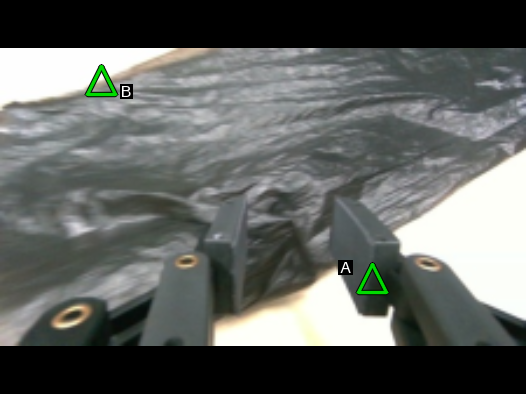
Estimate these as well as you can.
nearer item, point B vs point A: Point A.
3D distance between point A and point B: 24.7 cm.
